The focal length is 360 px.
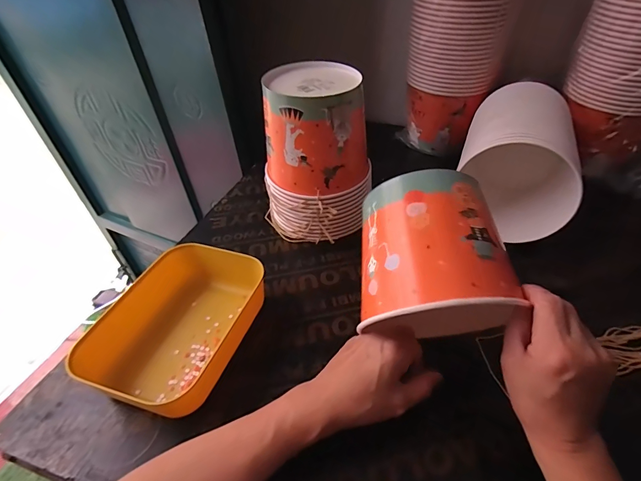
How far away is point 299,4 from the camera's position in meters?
0.752

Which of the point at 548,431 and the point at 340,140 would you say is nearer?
the point at 548,431

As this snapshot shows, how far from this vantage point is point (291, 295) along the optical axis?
1.590 feet

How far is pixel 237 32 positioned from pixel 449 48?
0.368m

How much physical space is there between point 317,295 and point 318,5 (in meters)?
0.661

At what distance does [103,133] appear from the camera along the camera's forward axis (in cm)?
94.5

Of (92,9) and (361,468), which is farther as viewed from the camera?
(92,9)

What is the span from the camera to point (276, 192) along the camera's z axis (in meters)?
0.540

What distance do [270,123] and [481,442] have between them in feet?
1.438

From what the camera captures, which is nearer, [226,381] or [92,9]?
[226,381]

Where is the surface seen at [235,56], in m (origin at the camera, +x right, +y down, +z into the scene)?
(-0.148, -0.327, 0.656)

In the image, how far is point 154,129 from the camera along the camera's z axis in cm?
82.2

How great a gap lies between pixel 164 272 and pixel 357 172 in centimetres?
29.2

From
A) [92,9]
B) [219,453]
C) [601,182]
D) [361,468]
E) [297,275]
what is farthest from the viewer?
[92,9]

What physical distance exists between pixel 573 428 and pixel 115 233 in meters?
1.416

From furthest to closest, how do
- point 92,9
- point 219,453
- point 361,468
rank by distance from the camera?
point 92,9, point 361,468, point 219,453

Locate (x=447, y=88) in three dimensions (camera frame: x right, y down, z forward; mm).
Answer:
(232, -275, 630)

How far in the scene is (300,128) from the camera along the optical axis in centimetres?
45.2

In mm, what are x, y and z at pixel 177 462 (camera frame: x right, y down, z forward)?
(-111, 175, 295)

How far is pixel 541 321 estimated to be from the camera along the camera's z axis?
0.866ft

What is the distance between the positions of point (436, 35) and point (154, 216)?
37.00 inches

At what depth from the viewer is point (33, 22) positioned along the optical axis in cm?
85.4

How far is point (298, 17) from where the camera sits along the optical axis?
76.5 cm
